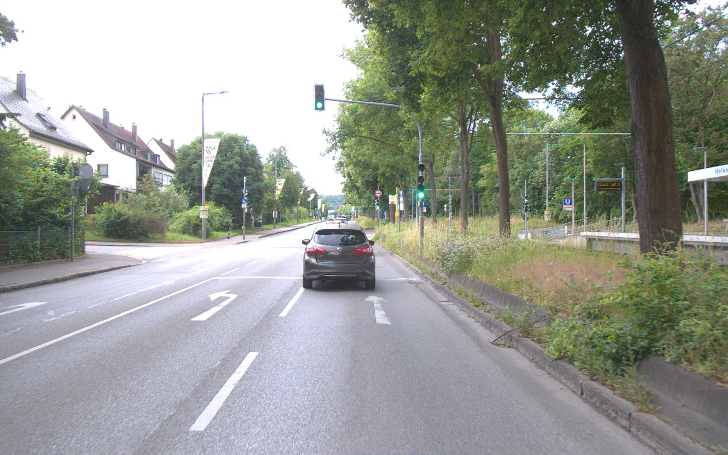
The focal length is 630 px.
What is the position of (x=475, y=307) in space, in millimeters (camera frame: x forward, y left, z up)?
(11108, -1962, -1336)

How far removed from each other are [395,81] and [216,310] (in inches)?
369

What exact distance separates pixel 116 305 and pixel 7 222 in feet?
36.1

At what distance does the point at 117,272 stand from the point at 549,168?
52.7m

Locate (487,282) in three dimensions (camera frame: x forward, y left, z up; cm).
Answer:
(1254, -245, -104)

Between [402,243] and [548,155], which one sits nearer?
[402,243]

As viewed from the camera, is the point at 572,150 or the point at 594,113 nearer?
the point at 594,113

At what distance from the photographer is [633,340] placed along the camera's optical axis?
5709mm

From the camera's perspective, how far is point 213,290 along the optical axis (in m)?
15.0

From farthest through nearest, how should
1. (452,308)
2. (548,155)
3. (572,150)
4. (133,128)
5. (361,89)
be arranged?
(133,128), (548,155), (572,150), (361,89), (452,308)

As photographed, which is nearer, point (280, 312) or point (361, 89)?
point (280, 312)

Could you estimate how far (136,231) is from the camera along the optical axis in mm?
42504

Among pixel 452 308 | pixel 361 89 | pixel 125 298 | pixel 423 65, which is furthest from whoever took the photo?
pixel 361 89

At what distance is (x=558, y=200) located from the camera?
63.3 meters

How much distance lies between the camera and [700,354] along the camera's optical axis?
199 inches

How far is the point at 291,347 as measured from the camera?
8.03 metres

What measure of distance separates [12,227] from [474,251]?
50.7ft

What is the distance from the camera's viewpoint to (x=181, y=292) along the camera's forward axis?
14.5m

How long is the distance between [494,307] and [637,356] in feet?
15.8

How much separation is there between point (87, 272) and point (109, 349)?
14086 mm

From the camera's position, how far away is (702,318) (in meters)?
4.82

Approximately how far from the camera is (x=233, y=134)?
6594 centimetres

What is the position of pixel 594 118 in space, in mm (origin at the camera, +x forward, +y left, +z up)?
(14288, -5224, 2358)
